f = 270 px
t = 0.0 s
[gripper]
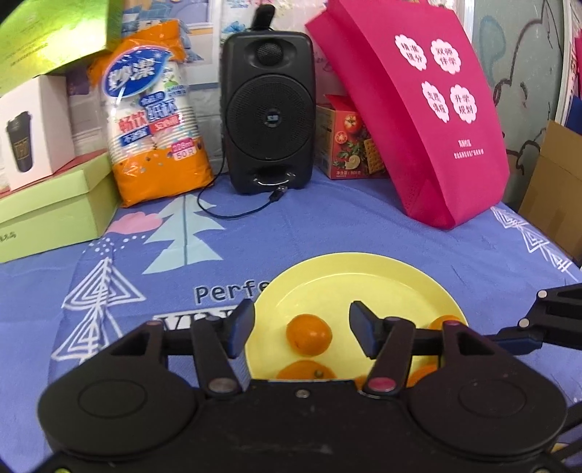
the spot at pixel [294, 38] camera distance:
280mm
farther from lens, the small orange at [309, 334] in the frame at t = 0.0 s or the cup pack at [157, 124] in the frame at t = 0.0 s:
the cup pack
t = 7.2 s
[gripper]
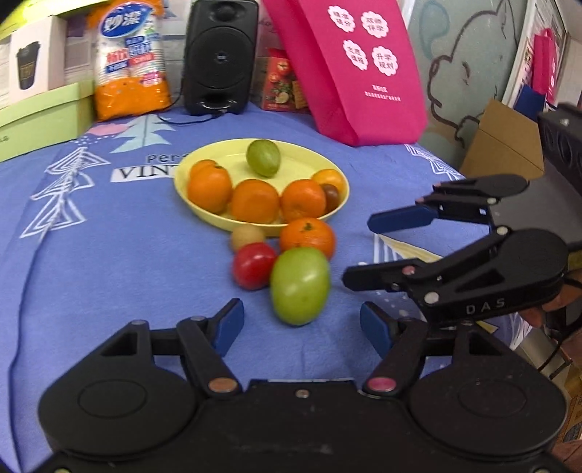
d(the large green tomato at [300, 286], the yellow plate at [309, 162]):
228mm
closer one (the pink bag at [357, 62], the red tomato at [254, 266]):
the red tomato
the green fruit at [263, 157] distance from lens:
289mm
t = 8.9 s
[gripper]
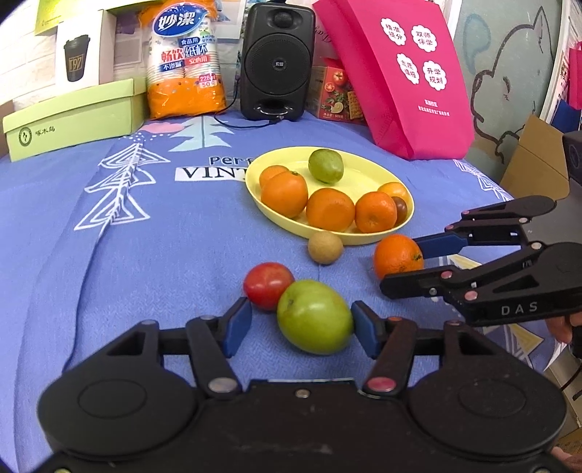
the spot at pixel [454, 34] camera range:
525mm
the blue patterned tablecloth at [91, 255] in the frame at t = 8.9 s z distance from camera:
164mm
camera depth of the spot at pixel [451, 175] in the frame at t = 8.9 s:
422mm
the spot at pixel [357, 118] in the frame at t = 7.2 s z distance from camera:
417mm
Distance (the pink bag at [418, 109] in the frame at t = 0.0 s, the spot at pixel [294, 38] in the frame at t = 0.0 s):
191mm
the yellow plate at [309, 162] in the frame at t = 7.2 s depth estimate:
339mm
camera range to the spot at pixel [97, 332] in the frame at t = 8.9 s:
126mm
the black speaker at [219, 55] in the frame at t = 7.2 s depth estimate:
370mm
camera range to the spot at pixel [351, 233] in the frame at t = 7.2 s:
247mm
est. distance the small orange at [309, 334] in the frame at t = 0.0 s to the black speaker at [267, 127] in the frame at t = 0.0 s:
263mm
